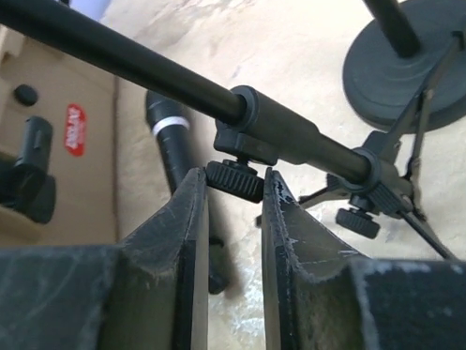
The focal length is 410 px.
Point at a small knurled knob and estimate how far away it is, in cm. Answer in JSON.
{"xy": [236, 179], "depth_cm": 13.7}
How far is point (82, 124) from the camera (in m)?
0.47
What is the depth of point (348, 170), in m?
0.18
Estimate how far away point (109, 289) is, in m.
0.04
